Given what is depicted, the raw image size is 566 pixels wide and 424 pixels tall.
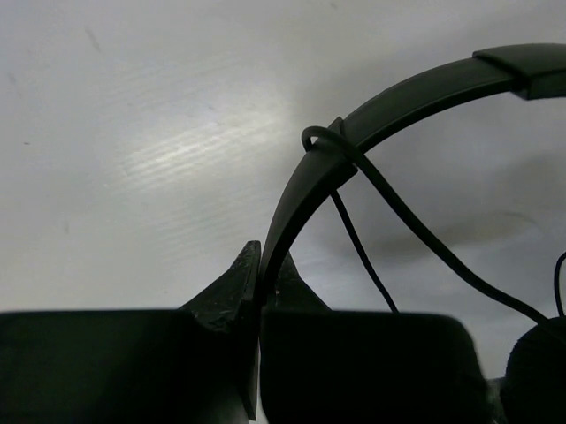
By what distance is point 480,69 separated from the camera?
3.13 inches

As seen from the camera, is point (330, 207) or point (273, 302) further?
point (330, 207)

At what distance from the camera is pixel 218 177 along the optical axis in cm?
23.8

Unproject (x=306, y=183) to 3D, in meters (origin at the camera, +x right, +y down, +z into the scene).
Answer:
(0.006, -0.008, 0.087)

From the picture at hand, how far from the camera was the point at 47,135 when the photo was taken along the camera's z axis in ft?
0.781

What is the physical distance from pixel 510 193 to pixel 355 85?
4.92 inches

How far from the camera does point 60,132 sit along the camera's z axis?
237 millimetres

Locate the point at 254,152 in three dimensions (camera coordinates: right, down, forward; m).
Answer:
(-0.019, -0.042, 0.232)

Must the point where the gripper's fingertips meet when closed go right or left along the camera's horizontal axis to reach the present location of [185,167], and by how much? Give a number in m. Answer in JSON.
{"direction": "left", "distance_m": 0.061}

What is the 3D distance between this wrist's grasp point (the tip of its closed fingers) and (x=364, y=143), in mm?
83

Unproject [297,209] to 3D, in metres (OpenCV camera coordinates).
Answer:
(0.004, -0.001, 0.084)

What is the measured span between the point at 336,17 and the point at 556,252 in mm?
214

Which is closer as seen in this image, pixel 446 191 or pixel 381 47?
pixel 381 47

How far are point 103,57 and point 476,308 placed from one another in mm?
309

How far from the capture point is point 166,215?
0.248 metres

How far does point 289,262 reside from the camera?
0.120 m

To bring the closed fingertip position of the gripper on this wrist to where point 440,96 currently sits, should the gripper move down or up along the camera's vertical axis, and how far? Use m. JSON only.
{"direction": "up", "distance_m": 0.042}

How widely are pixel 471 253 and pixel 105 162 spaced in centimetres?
26.2

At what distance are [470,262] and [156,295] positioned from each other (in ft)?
0.762

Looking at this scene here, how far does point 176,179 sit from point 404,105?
191mm

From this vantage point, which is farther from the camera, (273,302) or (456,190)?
(456,190)

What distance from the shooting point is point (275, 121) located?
0.225 metres

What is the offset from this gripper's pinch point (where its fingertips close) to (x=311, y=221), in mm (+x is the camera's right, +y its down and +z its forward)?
(26, -12, 92)

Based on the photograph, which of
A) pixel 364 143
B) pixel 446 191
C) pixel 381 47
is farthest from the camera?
pixel 446 191

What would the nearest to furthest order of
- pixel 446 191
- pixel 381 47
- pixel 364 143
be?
pixel 364 143, pixel 381 47, pixel 446 191

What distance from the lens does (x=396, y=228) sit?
239 millimetres

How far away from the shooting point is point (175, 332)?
0.127 feet
